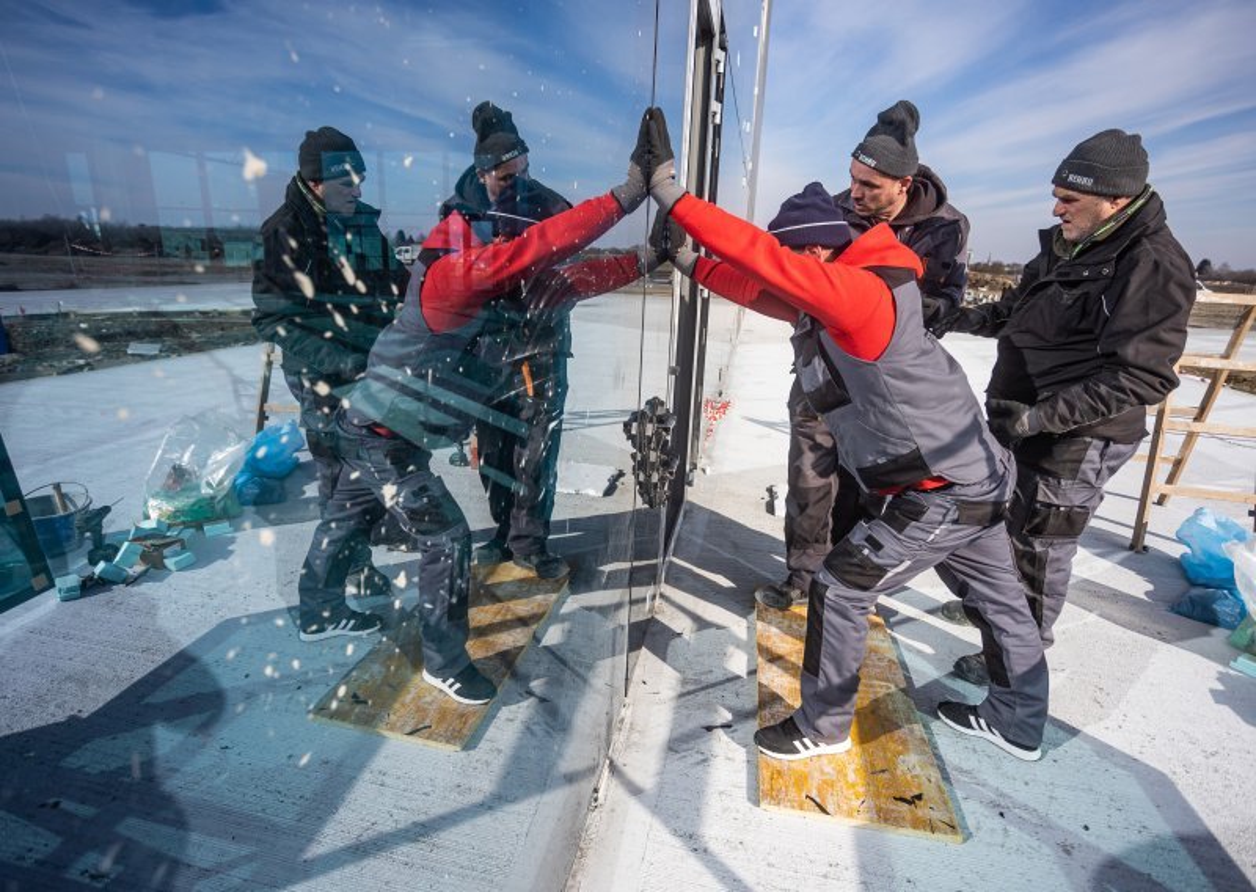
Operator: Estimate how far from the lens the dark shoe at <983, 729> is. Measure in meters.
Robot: It's roughly 1.932 meters from the lens.
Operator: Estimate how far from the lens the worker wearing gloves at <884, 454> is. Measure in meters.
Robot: It's roughly 1.666 meters from the lens.
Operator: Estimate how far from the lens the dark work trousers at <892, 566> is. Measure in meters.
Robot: It's roughly 1.704 meters from the lens.
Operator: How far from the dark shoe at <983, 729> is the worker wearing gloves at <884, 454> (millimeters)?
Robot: roughly 873 millimeters
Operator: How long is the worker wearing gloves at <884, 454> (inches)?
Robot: That's around 67.7 inches.
